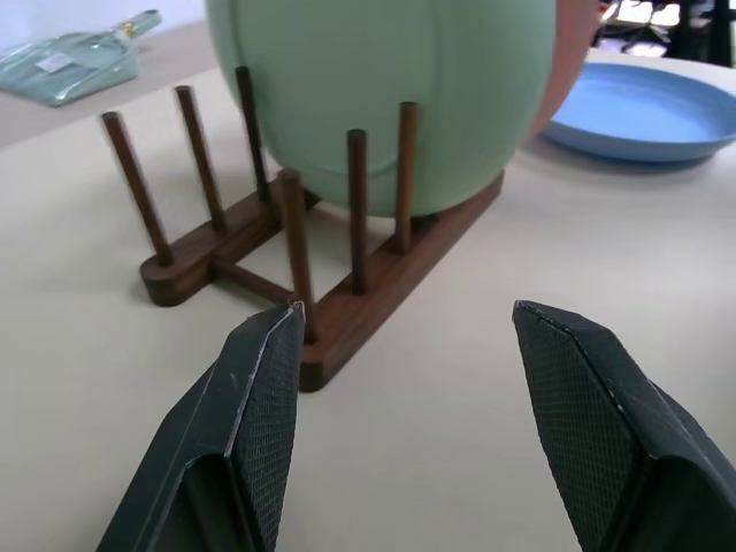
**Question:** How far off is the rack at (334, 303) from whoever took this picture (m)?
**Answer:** Around 0.215 m.

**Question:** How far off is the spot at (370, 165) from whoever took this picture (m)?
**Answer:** Around 0.235 m.

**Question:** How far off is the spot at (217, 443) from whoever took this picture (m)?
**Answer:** Around 0.060 m.

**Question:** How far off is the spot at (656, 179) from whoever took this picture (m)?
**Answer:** Around 0.351 m.

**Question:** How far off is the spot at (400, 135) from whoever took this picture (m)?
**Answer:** Around 0.204 m.

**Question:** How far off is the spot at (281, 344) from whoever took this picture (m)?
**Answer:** Around 0.087 m.

